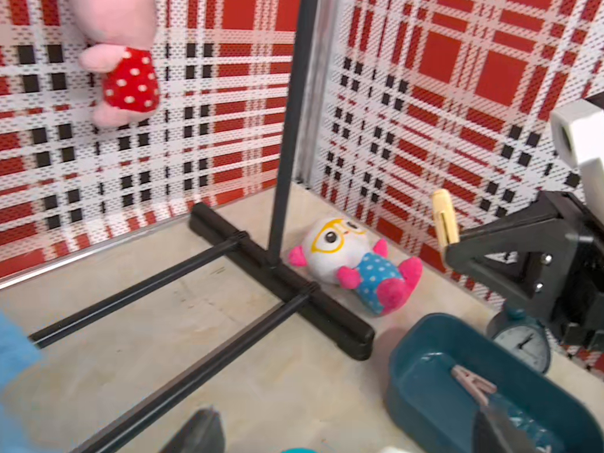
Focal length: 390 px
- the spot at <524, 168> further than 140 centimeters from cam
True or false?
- false
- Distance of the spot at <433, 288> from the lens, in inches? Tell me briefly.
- The depth of the spot at <433, 288> is 27.3 inches.
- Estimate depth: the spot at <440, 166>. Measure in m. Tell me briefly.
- From the viewpoint of this photo, the spot at <440, 166> is 0.736 meters away.
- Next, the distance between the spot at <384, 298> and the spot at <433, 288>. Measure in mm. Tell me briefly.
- The straight-line distance between the spot at <384, 298> and the spot at <433, 288> is 165 millimeters.
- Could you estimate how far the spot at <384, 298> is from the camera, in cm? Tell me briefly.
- The range from the camera to the spot at <384, 298> is 57.6 centimeters.
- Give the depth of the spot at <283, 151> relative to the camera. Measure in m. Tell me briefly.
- Measured from the camera, the spot at <283, 151> is 0.524 meters away.
